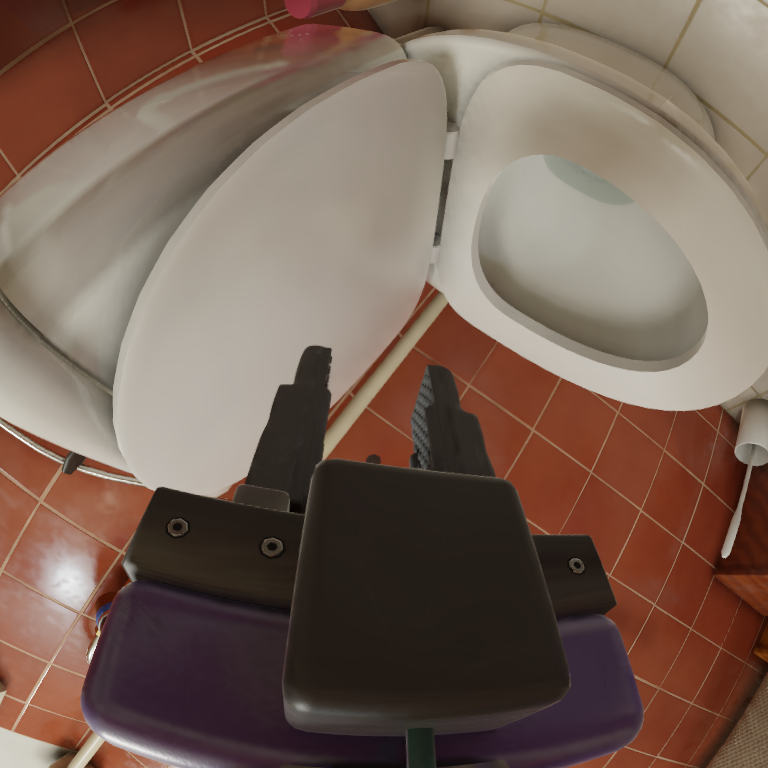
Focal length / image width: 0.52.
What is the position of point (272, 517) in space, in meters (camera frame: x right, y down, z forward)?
(-0.021, 0.025, 0.069)

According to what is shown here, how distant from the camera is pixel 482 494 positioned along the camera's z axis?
0.179 ft

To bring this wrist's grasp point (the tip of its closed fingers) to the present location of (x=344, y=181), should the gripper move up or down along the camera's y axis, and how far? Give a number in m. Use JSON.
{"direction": "up", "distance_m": 0.125}

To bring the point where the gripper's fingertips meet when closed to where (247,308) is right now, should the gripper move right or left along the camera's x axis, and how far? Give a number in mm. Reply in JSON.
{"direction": "left", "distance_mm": 77}

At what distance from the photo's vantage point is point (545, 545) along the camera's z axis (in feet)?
0.24

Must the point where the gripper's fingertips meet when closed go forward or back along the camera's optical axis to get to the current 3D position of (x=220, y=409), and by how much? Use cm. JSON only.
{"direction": "forward", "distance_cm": 10.4}

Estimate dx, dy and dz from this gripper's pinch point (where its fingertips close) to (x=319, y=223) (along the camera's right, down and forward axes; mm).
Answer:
(-36, -100, 72)

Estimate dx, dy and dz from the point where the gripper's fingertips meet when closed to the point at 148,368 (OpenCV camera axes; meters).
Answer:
(-0.117, -0.008, 0.021)

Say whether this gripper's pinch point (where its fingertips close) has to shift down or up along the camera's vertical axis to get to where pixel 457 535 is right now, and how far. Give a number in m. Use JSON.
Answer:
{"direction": "down", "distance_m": 0.019}

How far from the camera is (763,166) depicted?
0.34 meters

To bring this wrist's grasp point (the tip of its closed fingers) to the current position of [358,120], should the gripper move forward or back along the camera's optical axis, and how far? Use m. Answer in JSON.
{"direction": "forward", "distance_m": 0.034}

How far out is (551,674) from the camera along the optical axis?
0.03 m

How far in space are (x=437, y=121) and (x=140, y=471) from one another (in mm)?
324

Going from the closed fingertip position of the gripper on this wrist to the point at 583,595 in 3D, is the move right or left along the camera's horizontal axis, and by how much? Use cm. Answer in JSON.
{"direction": "right", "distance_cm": 4.4}

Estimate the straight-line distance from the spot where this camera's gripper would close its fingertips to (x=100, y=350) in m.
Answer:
0.15

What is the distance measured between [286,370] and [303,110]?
199mm

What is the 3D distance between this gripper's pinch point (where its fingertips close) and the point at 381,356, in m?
0.59

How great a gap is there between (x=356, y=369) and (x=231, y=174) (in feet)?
1.03

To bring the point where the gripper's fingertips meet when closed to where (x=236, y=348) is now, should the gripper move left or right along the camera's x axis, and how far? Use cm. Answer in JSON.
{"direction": "left", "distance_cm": 8.9}

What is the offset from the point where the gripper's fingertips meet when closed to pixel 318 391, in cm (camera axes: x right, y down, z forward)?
(-1.6, 0.2, -3.5)
